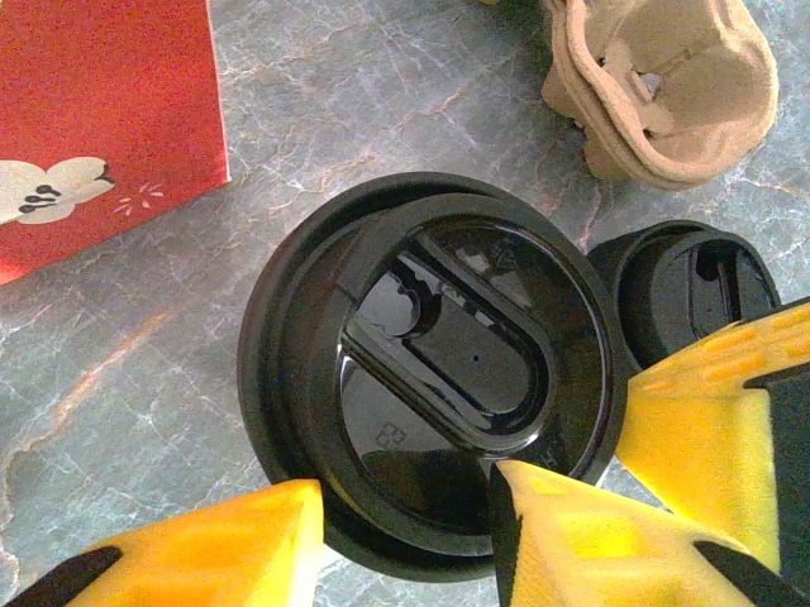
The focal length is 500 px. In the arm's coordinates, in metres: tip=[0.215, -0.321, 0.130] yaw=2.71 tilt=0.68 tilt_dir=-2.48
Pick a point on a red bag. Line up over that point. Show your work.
Red bag: at (101, 114)
Spot straight below the gripper: (403, 487)
Error right in the picture ≈ -0.064 m
Error up in the picture ≈ 0.086 m
Picture right, in the arm's axes = (cos(yaw), sin(yaw)) = (cos(2.71), sin(2.71)) = (-0.908, 0.418)
Picture up, in the arm's axes = (-sin(yaw), cos(yaw)) = (-0.418, -0.908)
Move = error right × picture right + error up × picture up = -0.064 × (-0.908, 0.418) + 0.086 × (-0.418, -0.908) = (0.022, -0.105) m
New position = tip + move = (0.215, -0.321) + (0.022, -0.105) = (0.237, -0.426) m
Distance to move = √(0.022² + (-0.105)²) = 0.107 m
Lined up before moving (within 0.02 m)? 0.107 ≥ 0.02, so no
